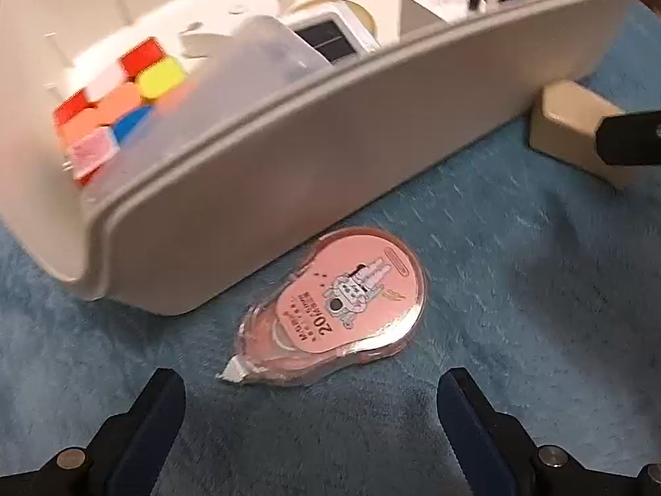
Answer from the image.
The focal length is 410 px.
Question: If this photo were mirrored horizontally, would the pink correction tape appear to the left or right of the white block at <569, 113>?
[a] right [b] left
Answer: [a]

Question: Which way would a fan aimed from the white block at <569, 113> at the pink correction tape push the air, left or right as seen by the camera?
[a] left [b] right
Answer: [a]

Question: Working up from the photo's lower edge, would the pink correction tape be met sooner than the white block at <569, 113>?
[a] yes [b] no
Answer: [a]

